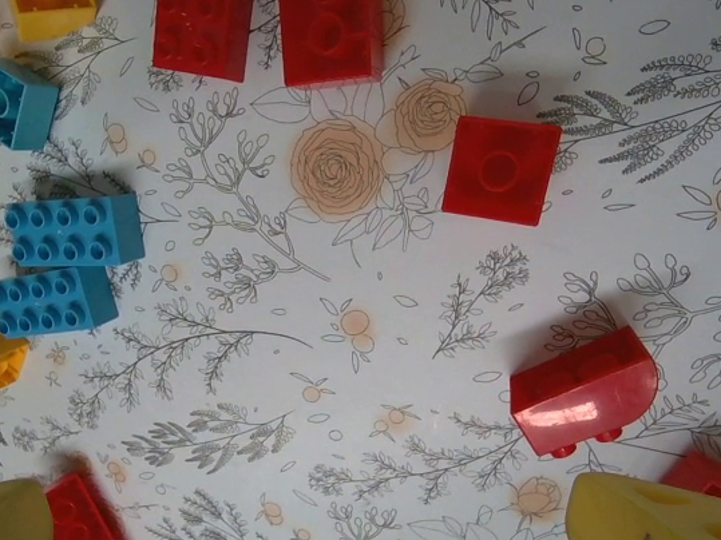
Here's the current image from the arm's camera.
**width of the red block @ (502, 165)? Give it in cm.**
3.1

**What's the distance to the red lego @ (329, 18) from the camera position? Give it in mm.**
175

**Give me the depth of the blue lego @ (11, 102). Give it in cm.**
23.1

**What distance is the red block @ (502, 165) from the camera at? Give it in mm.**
170

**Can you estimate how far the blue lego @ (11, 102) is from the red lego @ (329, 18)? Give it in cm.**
15.0

